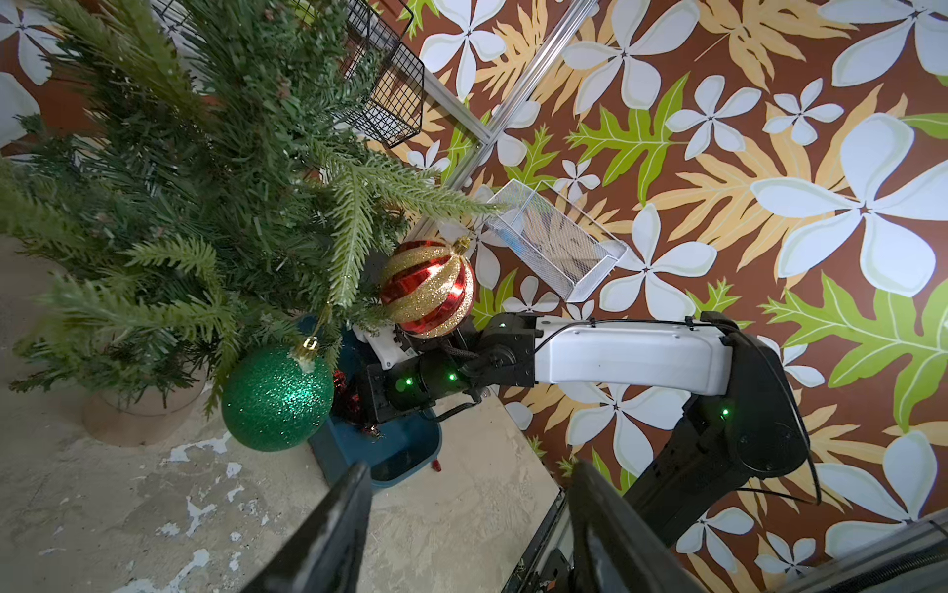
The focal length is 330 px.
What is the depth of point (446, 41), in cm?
63.0
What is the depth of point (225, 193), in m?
0.232
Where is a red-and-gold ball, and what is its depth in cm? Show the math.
Pixel: (429, 285)
Endpoints: (425, 240), (430, 337)
Size in pixels = √((430 − 425)² + (337 − 240)²) = 97 px
True size ≈ 6.8 cm
Depth = focal length × true size / size in pixels = 330 × 6.8 / 97 = 23.1 cm
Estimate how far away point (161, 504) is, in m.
0.289
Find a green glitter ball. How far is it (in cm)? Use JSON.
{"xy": [278, 400], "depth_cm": 17.5}
